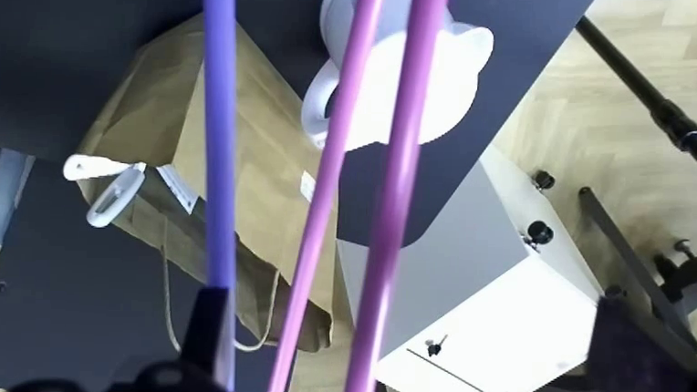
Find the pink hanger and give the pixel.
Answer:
(406, 157)

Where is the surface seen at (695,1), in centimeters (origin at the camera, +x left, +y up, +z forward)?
(-82.3, 46.2, 172.4)

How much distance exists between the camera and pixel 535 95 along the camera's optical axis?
5.947ft

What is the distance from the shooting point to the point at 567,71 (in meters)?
1.783

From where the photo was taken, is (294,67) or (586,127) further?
(586,127)

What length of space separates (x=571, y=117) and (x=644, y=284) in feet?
1.567

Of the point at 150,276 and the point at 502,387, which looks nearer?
the point at 150,276

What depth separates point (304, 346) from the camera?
702 mm

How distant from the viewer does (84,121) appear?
2.640 ft

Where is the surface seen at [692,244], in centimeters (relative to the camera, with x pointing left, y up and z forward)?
(-110.3, -16.2, 226.8)

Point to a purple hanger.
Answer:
(221,93)

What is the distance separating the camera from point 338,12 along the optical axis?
2.334 ft

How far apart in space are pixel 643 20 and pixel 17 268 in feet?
5.070

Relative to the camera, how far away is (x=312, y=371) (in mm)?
2390

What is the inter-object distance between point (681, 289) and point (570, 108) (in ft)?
2.342

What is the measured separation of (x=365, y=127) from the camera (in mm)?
660

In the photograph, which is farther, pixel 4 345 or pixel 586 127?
pixel 586 127

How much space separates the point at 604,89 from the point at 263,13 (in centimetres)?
132.3

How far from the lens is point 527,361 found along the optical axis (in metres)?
1.593
